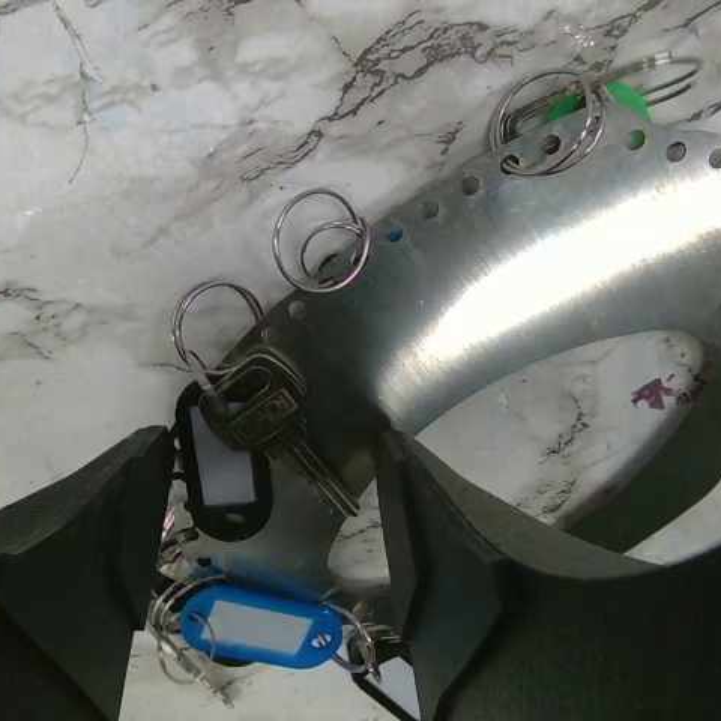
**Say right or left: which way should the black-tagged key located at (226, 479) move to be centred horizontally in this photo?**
right

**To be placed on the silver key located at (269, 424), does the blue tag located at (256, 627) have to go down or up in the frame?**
up

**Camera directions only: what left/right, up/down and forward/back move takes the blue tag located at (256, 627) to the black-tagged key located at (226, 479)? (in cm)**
left by 0.7, up by 4.6, back by 1.6

